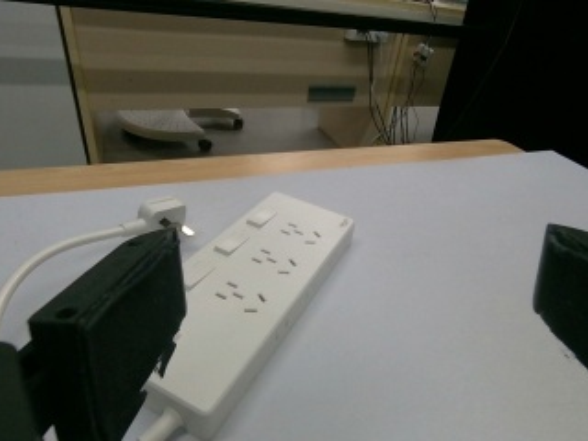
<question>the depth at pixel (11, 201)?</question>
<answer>Pixel (11, 201) sits about 37.1 centimeters away.</answer>
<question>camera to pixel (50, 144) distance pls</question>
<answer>Its depth is about 132.2 centimeters.</answer>
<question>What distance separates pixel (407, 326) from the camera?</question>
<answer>It's roughly 29.3 centimeters from the lens.</answer>
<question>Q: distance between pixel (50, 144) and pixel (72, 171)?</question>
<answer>Around 102.4 centimeters, point to point.</answer>
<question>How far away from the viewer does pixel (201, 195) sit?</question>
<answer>That's 41.5 centimeters.</answer>
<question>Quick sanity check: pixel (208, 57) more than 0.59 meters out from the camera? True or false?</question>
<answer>true</answer>
